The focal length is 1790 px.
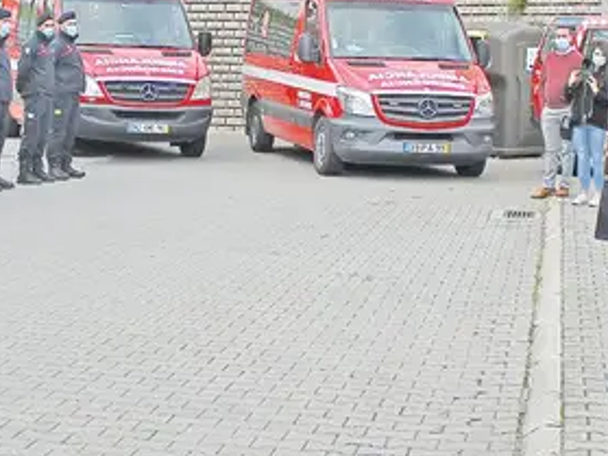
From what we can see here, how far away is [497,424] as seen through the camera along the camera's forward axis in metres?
8.31

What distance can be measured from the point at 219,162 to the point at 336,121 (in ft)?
10.2

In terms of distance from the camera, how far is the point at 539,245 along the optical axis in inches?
593

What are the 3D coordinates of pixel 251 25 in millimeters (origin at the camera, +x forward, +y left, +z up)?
(24354, 711, 2759)

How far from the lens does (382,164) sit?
22171mm

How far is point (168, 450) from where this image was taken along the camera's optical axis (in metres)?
7.69

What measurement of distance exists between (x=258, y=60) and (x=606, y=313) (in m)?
13.6

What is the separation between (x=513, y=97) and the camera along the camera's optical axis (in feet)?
78.9

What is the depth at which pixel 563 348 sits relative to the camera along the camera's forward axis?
32.4 feet

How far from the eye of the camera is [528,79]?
941 inches

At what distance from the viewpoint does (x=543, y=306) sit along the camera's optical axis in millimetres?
11338

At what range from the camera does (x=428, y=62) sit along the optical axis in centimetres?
2115

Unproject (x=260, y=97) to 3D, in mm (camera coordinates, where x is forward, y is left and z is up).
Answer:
(24137, 587, 1764)

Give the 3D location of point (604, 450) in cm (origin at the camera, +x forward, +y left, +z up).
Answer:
(746, -125, -93)
